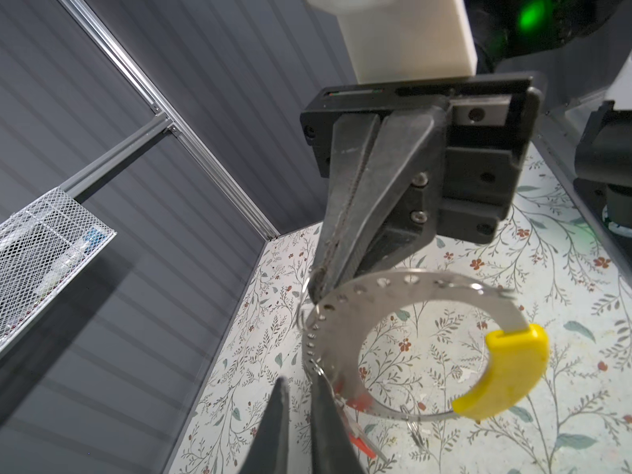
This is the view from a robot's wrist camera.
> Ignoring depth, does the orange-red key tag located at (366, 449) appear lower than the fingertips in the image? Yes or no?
Yes
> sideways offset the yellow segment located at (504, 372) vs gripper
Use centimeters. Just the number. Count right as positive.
+8.0
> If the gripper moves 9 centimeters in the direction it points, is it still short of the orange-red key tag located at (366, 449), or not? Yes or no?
Yes
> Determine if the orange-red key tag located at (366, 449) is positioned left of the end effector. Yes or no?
No
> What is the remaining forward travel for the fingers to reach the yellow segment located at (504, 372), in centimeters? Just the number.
0.8
